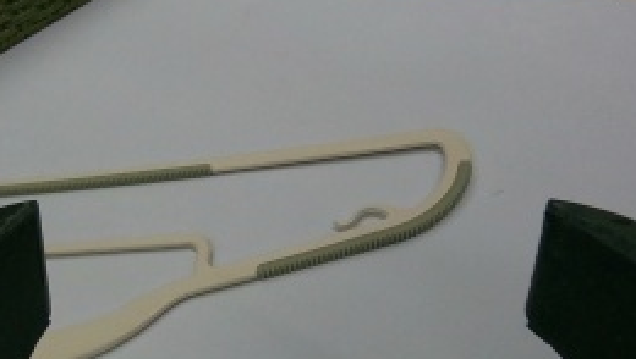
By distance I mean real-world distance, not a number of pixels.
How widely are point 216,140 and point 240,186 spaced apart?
46mm

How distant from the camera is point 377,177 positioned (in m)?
0.276

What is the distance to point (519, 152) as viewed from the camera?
28.2 centimetres

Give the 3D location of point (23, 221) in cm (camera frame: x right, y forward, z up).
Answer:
(-4.5, 7.6, -0.6)

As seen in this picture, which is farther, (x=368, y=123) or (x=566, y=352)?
(x=368, y=123)

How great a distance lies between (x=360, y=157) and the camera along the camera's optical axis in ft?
0.950

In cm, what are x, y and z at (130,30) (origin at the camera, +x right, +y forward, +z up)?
(-15.8, 43.4, 12.7)

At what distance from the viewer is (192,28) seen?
0.424m

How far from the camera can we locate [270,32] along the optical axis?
0.406 m

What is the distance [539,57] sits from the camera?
34.5 cm

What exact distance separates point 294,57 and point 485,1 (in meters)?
0.146

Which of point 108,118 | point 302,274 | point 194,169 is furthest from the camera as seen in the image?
point 108,118

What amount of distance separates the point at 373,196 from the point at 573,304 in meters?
0.176

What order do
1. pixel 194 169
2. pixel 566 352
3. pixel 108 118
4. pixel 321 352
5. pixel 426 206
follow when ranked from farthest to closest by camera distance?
pixel 108 118
pixel 194 169
pixel 426 206
pixel 321 352
pixel 566 352

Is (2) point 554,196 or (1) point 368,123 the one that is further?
(1) point 368,123

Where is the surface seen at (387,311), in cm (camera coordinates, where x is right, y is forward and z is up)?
(2.7, 21.7, -5.3)

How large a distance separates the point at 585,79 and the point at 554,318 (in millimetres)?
265

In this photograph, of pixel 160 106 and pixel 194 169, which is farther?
pixel 160 106

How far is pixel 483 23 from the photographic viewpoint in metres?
0.383

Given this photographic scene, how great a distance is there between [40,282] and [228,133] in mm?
238

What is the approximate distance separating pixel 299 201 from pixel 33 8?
1.106ft

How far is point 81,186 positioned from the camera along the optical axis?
285 millimetres

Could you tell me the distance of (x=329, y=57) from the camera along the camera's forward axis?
370 mm
